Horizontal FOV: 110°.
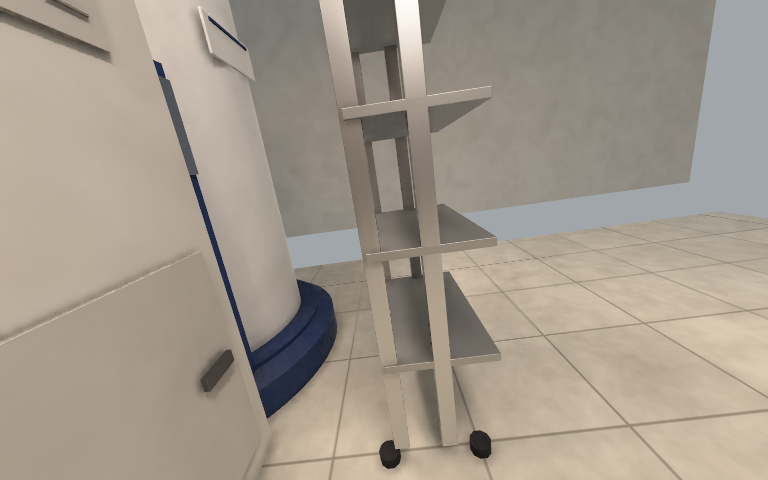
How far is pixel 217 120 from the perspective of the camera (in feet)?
3.667

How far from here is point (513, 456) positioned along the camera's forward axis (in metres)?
0.866

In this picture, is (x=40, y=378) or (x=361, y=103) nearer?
(x=40, y=378)

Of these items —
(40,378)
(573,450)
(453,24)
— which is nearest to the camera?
(40,378)

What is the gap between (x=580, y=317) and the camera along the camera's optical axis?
1.488 meters

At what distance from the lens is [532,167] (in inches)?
172.05

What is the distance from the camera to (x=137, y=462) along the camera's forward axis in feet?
1.721

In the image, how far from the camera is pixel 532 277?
6.607 ft

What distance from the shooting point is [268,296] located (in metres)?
1.337

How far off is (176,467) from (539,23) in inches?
216.74

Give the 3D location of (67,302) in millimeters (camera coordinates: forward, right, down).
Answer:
(459, -532, 105)

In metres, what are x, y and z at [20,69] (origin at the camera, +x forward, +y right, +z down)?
(0.439, -0.584, -0.274)

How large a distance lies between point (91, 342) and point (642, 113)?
6.157 meters

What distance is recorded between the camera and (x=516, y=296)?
1790 millimetres

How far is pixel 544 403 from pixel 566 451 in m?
0.178

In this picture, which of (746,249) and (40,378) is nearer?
(40,378)

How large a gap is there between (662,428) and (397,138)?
4.548ft

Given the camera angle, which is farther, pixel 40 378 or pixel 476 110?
pixel 476 110

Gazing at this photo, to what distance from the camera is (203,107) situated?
106.8 centimetres

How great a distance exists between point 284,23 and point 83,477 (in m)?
4.921

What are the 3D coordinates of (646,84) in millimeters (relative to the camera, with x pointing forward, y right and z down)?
(4064, 3905, -2313)

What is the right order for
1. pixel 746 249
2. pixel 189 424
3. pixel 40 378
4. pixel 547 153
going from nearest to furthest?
pixel 40 378 → pixel 189 424 → pixel 746 249 → pixel 547 153

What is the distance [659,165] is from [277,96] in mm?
6082
